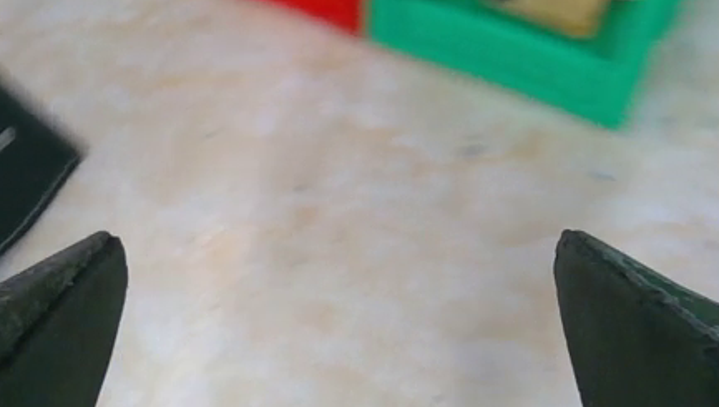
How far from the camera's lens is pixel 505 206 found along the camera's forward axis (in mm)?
325

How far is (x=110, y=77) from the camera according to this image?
0.406 meters

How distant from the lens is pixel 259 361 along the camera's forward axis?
0.348 meters

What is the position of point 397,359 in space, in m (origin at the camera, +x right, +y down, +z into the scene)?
(0.017, 0.069, 0.328)

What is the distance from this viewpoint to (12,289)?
0.107m

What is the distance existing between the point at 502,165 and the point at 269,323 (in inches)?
5.24

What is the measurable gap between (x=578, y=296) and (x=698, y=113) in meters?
0.208

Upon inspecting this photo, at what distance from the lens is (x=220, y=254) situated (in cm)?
36.4

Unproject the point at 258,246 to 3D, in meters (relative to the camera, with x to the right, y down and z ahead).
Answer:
(-0.050, 0.021, 0.359)

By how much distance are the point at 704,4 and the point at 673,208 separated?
9.4cm

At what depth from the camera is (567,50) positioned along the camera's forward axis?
283mm

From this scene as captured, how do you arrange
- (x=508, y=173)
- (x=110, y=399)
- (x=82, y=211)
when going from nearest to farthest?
(x=508, y=173) < (x=110, y=399) < (x=82, y=211)

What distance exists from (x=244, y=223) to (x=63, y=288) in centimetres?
24.6

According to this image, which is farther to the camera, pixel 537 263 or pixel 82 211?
pixel 82 211

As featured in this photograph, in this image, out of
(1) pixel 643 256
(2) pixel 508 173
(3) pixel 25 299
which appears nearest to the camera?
(3) pixel 25 299

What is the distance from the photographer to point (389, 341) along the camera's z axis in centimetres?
33.1

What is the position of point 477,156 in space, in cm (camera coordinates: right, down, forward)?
(5.5, -2.2, 33.3)

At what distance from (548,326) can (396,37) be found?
0.142m

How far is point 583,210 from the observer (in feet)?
1.032

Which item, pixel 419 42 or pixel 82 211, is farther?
pixel 82 211

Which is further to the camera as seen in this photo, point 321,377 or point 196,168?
point 196,168

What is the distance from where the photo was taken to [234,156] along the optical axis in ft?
1.219

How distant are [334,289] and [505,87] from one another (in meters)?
0.122
